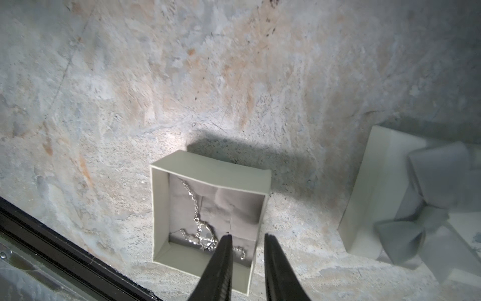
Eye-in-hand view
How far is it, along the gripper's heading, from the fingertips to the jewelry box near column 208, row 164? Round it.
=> 4 centimetres
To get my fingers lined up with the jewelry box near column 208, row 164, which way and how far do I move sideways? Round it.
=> 3 centimetres to the left
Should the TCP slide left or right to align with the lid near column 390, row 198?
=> right
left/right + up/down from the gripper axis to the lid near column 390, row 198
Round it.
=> 8 centimetres to the right and 3 centimetres up
